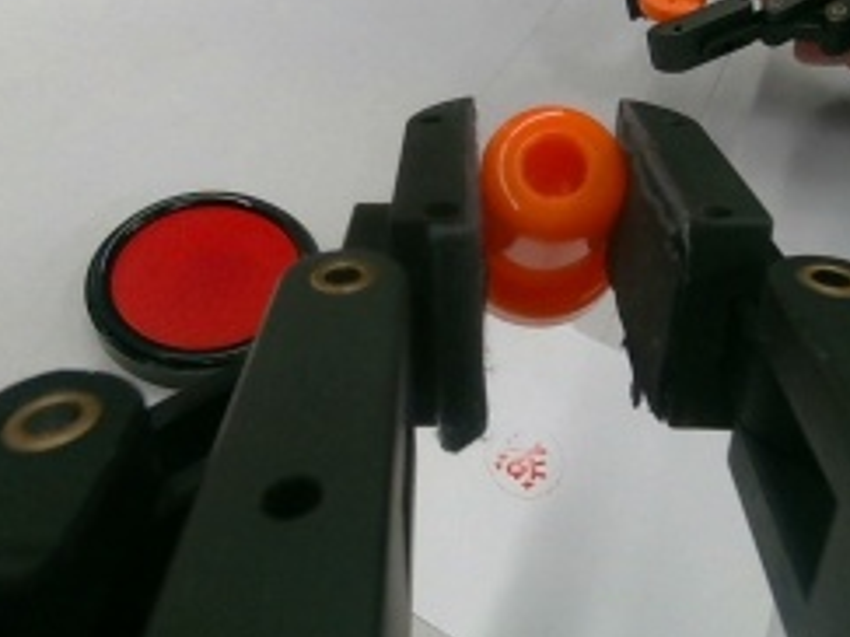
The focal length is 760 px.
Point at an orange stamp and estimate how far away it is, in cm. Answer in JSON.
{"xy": [550, 215], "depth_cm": 10.0}
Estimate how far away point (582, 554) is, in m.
0.21
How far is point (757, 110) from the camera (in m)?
0.37
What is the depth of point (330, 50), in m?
0.34
